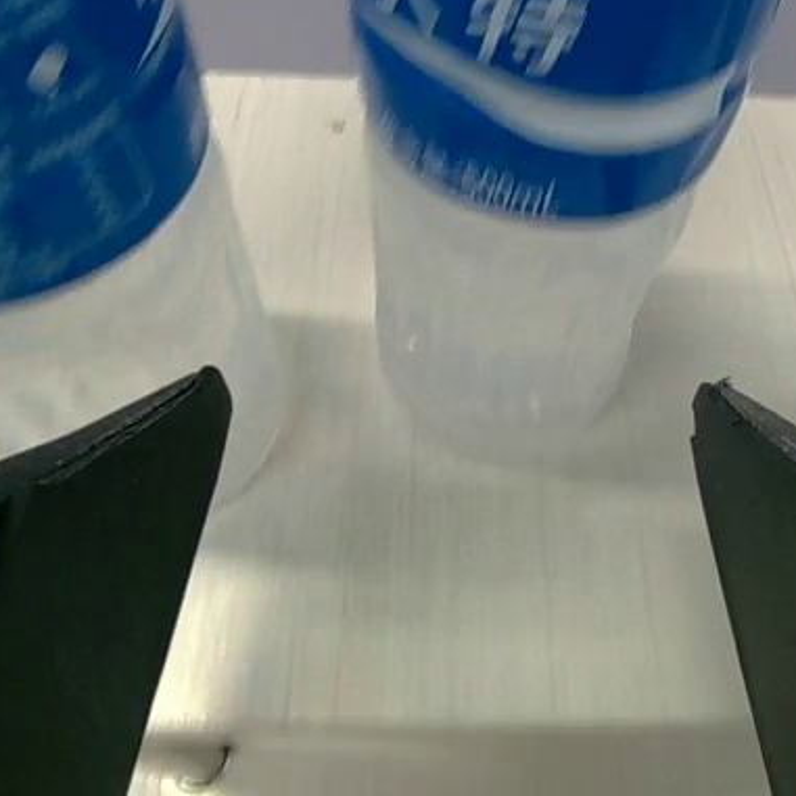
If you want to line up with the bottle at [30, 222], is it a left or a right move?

Left

